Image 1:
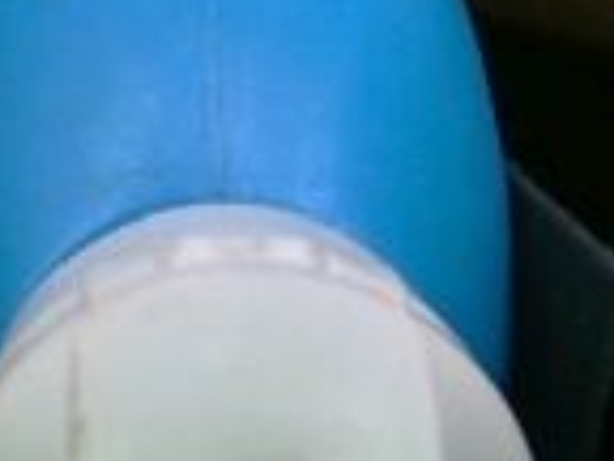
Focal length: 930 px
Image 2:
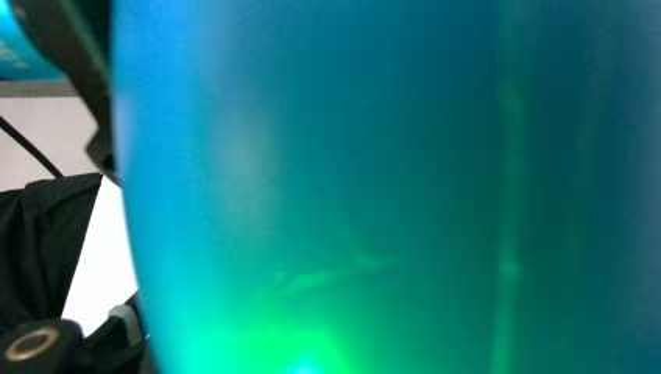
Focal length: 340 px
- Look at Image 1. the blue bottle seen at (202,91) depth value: 76 mm
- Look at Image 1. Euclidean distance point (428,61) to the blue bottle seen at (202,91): 22 mm
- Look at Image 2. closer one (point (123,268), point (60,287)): point (123,268)
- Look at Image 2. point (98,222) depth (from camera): 246 mm
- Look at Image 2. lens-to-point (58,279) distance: 342 mm
